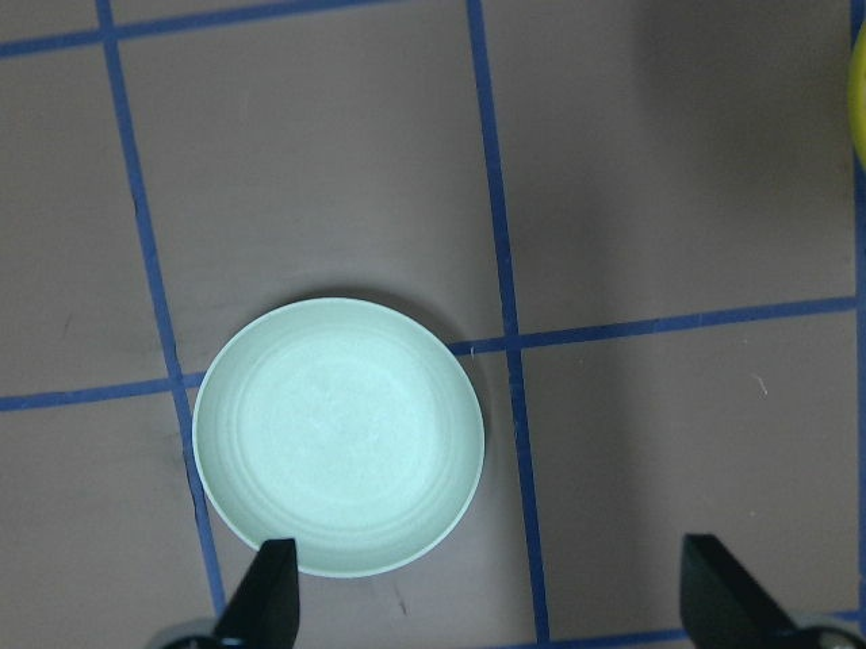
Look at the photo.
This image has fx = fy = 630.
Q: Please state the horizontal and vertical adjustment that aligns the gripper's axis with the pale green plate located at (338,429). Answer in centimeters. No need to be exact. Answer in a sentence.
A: The sideways and vertical offset from the gripper's axis to the pale green plate located at (338,429) is 8 cm to the left and 5 cm down.
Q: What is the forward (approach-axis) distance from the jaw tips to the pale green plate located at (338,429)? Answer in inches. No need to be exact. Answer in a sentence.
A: The forward offset of the pale green plate located at (338,429) from the gripper's fingertips along the tool axis is 11 in.
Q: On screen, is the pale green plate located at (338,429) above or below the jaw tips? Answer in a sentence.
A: In the image, the pale green plate located at (338,429) is above the jaw tips.
